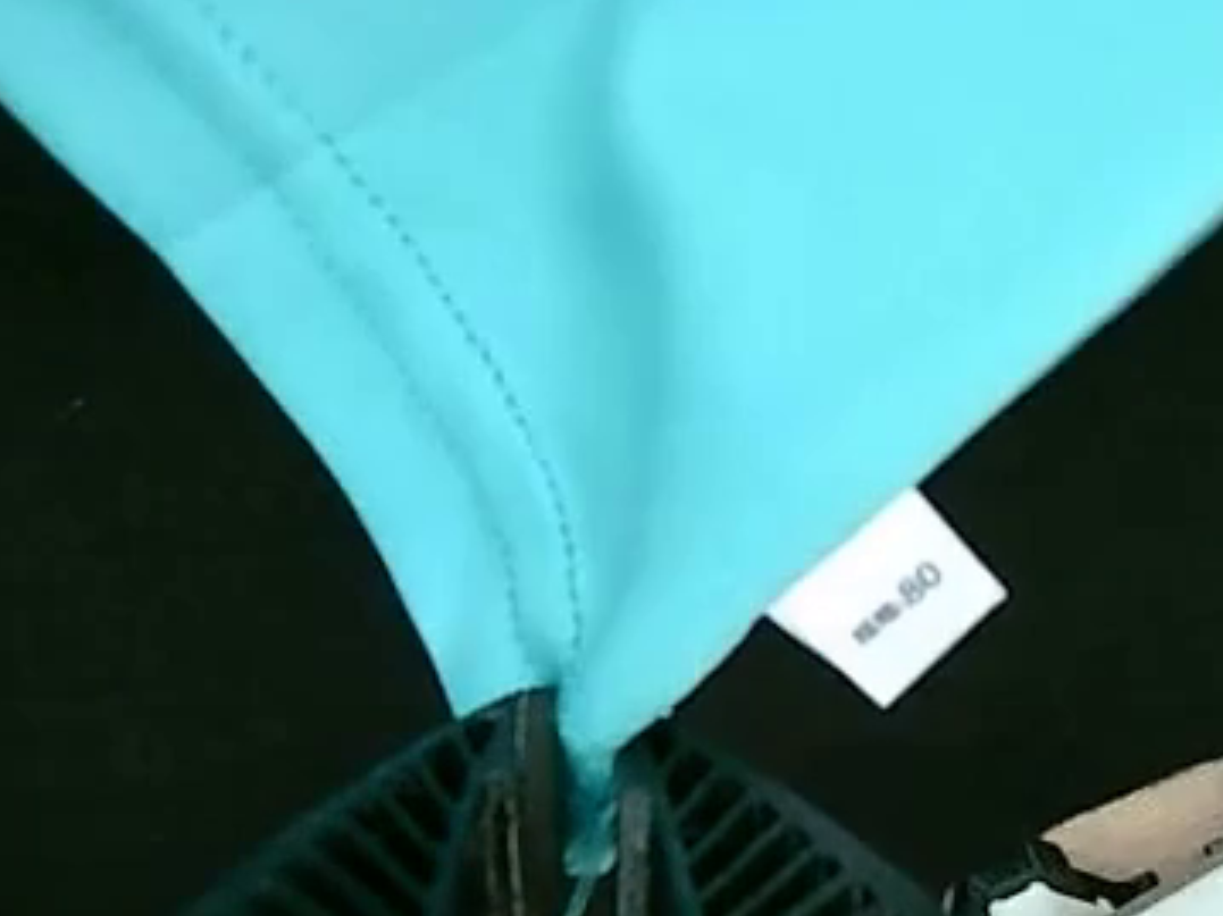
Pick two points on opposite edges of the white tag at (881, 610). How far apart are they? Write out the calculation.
True size ≈ 2.6 cm
Endpoints: (828, 659), (960, 540)
Size in the image = sqrt((960 - 828)^2 + (659 - 540)^2) = 178 px
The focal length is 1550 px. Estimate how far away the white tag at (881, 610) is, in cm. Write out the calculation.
Depth = focal length * true size / size in the image = 1550 * 2.6 / 178 = 22.6 cm
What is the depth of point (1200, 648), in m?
0.234
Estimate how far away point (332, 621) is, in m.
0.210
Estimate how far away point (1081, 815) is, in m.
0.251
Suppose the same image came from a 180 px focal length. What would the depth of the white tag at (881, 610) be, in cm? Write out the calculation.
Depth = focal length * true size / size in the image = 180 * 2.6 / 178 = 2.6 cm
